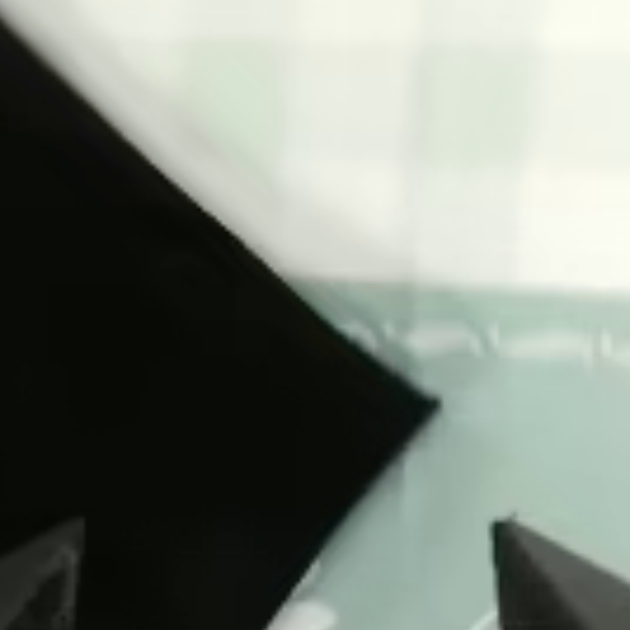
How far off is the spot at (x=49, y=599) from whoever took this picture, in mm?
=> 170 mm
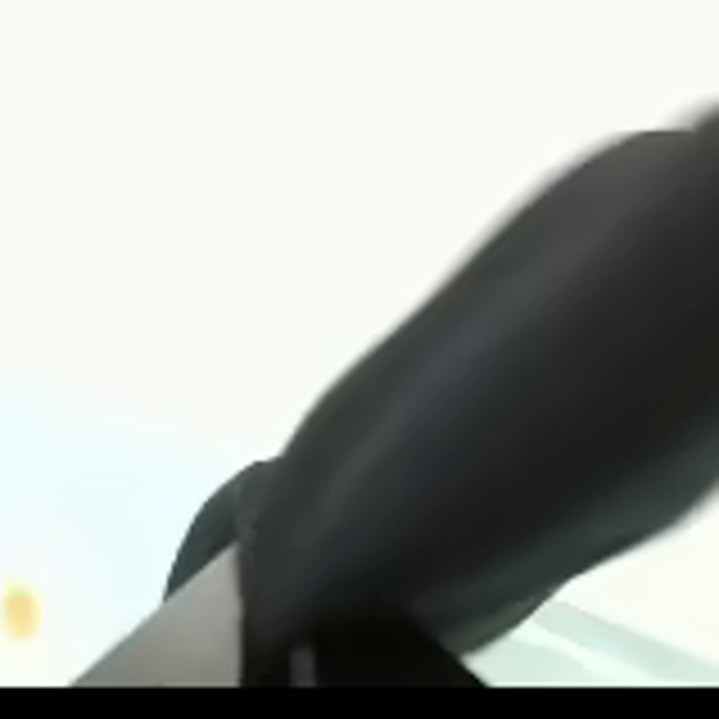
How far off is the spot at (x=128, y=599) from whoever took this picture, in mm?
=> 567 mm
